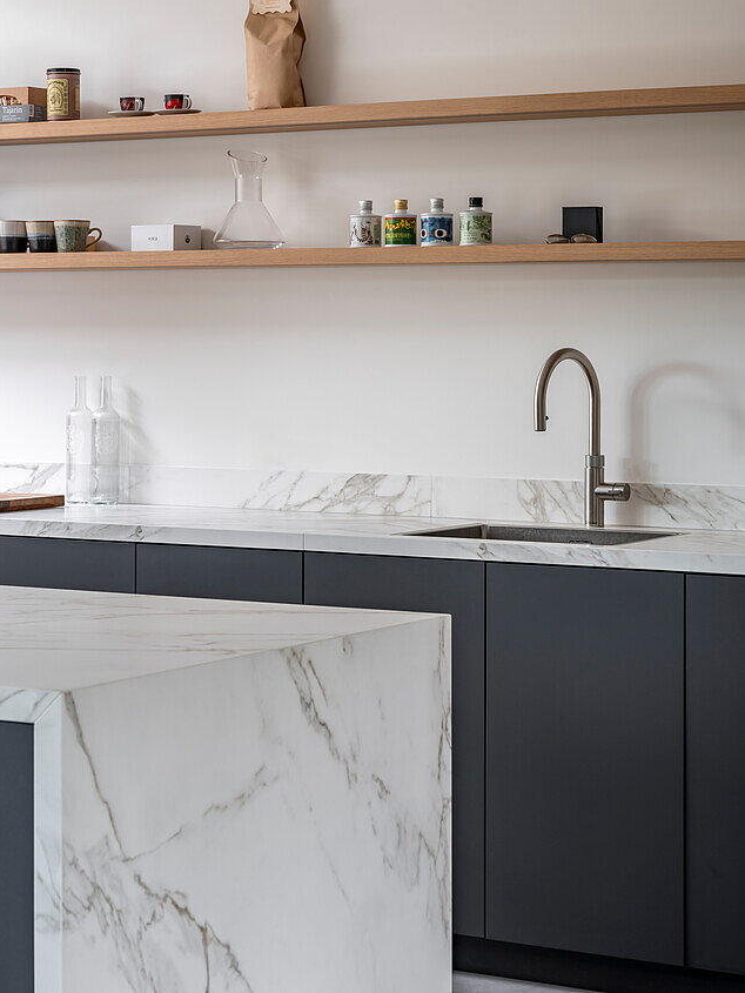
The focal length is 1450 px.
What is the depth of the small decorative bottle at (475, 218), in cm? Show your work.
Edges: (476, 196), (476, 245)
Physical span ≈ 12.1 cm
Span in pixels = 245 − 196 = 49 px
Distance from the camera = focal length × physical span / span in pixels = 1450 × 12.1 / 49 = 358.1 cm
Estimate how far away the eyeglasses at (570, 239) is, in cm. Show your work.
Edges: (545, 239), (597, 238)
Physical span ≈ 12.7 cm
Span in pixels = √((597 − 545)² + (239 − 238)²) = 52 px
Distance from the camera = focal length × physical span / span in pixels = 1450 × 12.7 / 52 = 354.1 cm
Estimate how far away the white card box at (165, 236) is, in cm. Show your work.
Edges: (130, 239), (201, 237)
Physical span ≈ 19.4 cm
Span in pixels = √((201 − 130)² + (239 − 237)²) = 71 px
Distance from the camera = focal length × physical span / span in pixels = 1450 × 19.4 / 71 = 396.2 cm
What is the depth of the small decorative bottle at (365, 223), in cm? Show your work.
Edges: (365, 200), (365, 247)
Physical span ≈ 12.1 cm
Span in pixels = 247 − 200 = 47 px
Distance from the camera = focal length × physical span / span in pixels = 1450 × 12.1 / 47 = 373.3 cm
